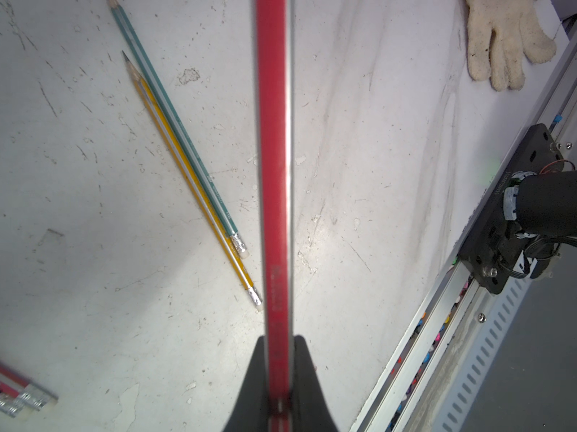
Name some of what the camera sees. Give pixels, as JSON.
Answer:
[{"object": "red pencil", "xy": [272, 149]}]

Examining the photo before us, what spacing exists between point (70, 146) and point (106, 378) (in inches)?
5.46

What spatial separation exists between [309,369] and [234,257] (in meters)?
0.112

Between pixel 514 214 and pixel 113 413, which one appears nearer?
pixel 113 413

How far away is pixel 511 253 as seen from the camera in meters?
0.276

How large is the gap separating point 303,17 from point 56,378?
0.294 m

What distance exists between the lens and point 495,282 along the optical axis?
0.279 m

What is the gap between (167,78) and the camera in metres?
0.164

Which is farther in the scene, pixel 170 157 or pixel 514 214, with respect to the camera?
pixel 514 214

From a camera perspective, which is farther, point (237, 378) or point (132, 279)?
point (237, 378)

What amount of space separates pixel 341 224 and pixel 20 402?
0.234 metres

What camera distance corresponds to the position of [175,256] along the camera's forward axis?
167 millimetres

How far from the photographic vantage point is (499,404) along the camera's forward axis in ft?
0.952

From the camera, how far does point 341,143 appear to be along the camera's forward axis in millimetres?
213

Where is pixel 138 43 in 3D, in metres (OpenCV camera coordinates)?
(-0.098, -0.105, 0.154)

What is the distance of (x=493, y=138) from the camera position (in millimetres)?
285

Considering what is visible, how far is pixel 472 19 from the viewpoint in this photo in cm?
25.9

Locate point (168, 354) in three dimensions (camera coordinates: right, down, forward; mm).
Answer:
(-83, 89, 167)
